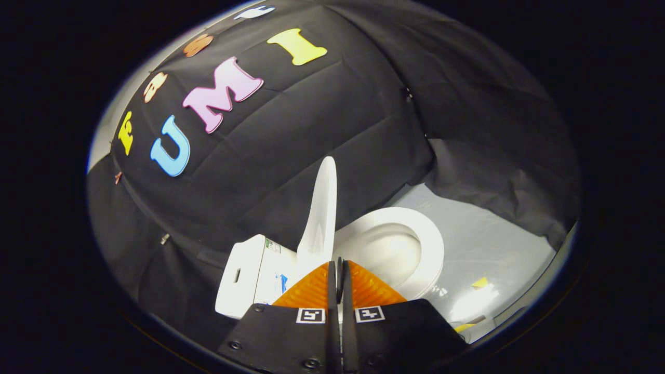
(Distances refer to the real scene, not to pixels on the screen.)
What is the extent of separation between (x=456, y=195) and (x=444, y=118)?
0.540 meters

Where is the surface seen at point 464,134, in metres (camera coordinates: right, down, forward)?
(0.611, -0.304, 0.585)

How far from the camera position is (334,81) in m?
0.628

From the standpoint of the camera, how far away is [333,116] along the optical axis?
72.1cm

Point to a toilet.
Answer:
(323, 232)

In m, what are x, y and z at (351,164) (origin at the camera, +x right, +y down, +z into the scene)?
(0.078, -0.154, 0.876)

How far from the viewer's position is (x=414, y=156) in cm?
94.5

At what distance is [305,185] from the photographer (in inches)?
34.56

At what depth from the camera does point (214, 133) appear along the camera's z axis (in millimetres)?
608

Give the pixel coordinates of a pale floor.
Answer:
(488, 243)

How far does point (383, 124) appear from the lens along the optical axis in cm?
79.6

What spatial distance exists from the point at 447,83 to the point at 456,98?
87 millimetres

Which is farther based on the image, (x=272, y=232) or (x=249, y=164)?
(x=272, y=232)

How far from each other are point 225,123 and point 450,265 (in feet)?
4.084

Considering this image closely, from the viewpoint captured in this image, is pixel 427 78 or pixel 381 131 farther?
pixel 381 131

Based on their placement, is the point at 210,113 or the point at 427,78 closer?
the point at 427,78

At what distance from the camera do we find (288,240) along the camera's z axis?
3.452 feet

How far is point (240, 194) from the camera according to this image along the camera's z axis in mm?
806

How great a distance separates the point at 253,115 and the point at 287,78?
25.2 centimetres
